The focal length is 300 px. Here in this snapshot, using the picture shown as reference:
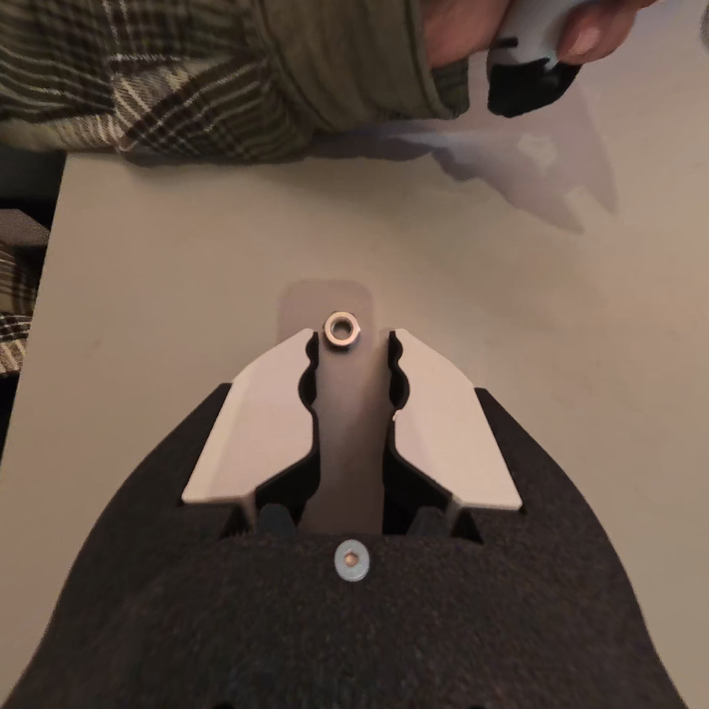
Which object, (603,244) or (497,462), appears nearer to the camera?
(497,462)

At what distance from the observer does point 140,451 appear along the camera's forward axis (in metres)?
0.140

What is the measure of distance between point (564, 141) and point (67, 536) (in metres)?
0.323

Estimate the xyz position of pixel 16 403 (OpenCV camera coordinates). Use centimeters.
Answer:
(-16.4, 2.4, 14.4)

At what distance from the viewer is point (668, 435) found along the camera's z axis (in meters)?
0.139

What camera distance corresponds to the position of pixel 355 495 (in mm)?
135

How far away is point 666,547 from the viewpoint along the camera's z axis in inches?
5.10

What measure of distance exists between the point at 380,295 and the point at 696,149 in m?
0.199

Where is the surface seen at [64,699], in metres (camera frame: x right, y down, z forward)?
(-0.035, 0.042, 0.036)

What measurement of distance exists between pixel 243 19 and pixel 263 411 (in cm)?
15.2

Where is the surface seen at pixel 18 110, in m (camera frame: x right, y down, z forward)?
(-0.171, -0.124, 0.152)

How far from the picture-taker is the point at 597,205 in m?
0.162

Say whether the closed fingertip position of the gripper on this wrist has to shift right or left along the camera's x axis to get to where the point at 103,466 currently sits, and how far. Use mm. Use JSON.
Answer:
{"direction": "left", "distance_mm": 117}

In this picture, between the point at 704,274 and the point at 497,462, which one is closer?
the point at 497,462

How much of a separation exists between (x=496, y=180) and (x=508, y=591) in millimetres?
188

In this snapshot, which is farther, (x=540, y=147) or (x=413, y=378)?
(x=540, y=147)

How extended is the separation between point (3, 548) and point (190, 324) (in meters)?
0.126

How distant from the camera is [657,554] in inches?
5.08

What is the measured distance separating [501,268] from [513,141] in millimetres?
80

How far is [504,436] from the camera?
0.077 metres

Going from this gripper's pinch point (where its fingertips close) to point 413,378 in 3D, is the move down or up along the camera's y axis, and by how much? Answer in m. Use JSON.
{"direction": "down", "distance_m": 0.017}

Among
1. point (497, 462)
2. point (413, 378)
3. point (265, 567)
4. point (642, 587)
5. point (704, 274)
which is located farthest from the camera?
point (704, 274)

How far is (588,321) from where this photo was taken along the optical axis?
150 mm

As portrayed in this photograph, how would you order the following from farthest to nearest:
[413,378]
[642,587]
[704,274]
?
[704,274] > [642,587] > [413,378]

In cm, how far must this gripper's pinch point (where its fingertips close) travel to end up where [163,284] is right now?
10.5

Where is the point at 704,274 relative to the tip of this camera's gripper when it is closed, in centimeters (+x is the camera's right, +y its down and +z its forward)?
(18.1, -3.2, 1.0)

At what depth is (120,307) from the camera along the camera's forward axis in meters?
0.154
